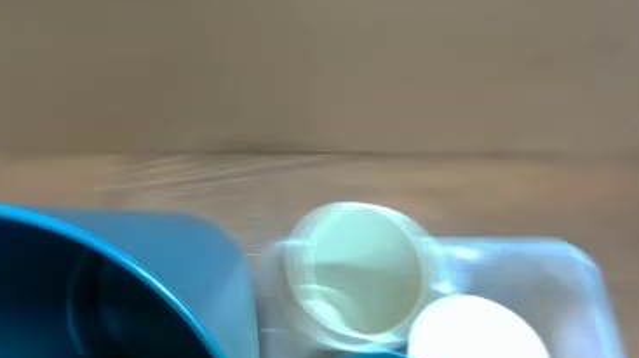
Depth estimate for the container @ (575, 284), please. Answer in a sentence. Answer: It's 48.8 cm away.
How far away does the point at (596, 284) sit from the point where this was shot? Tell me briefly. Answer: Around 47.8 cm.
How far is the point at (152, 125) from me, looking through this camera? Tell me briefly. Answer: 55.7 cm, roughly.
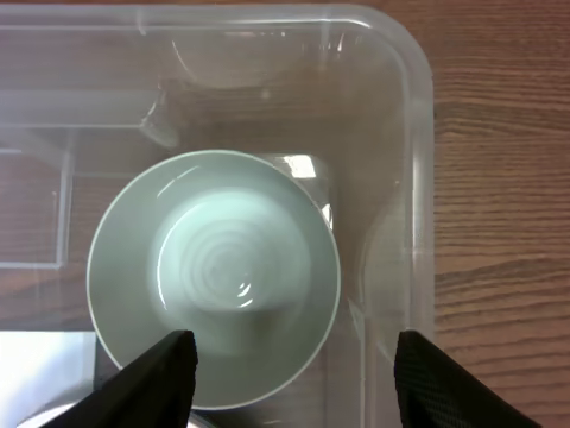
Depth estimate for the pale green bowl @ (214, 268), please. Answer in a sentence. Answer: It's 23.1 cm away.
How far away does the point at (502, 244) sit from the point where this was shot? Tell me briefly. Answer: Around 23.8 cm.
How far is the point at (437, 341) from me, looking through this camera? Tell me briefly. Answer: 23.6 cm, roughly.
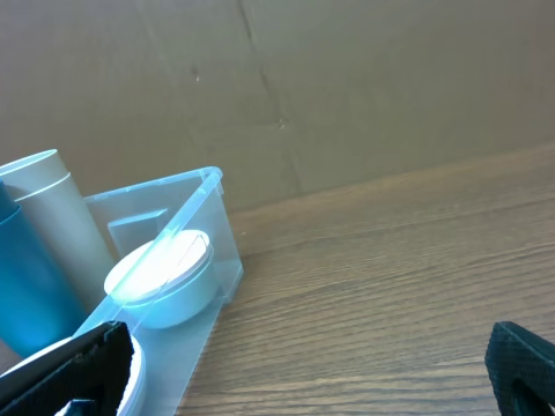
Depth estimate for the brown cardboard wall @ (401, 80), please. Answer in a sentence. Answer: It's 53.2 cm away.
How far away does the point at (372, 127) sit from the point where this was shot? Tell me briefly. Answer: Around 57.1 cm.
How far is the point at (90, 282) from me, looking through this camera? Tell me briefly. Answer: 48.5 cm, roughly.
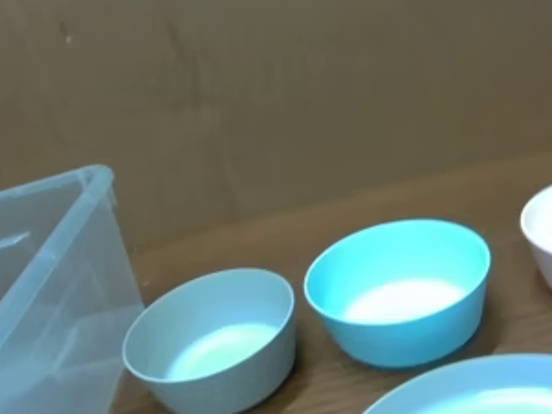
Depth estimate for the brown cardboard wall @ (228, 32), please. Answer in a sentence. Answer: It's 56.3 cm away.
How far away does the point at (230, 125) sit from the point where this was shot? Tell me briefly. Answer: Around 60.0 cm.
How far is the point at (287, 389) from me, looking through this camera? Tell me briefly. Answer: 38.0 cm, roughly.
